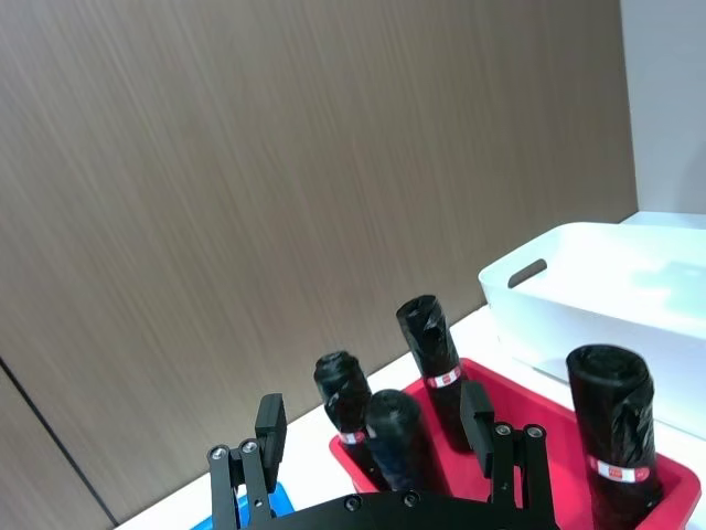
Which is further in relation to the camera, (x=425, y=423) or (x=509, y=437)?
(x=425, y=423)

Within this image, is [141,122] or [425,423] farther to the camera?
[141,122]

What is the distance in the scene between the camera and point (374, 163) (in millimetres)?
577

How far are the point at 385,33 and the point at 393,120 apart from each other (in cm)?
10.8

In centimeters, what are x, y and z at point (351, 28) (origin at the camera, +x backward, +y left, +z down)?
(-53.3, 0.5, -28.6)

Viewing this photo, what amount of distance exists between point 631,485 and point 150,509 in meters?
0.51

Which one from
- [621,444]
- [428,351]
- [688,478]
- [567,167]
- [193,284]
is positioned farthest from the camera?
[567,167]

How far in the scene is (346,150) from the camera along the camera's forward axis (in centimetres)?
55.7

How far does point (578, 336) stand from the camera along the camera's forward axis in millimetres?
438

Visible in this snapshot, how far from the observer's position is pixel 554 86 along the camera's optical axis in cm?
70.1

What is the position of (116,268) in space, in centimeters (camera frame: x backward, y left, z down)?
(-45.8, 25.3, 0.9)

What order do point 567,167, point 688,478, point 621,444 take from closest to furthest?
1. point 621,444
2. point 688,478
3. point 567,167

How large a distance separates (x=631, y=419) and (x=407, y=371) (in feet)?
1.23

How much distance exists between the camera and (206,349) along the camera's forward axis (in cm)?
51.4

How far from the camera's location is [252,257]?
523mm

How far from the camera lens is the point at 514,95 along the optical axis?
667mm

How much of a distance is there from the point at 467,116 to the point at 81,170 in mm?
497

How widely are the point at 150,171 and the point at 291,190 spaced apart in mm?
158

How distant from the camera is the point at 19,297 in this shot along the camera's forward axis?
42.3cm

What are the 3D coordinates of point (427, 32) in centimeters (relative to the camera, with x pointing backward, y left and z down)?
(-58.1, -9.7, -30.6)

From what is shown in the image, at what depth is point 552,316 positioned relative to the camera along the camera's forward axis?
1.494 ft

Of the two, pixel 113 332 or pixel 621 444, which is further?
pixel 113 332

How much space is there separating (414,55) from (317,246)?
0.29 m
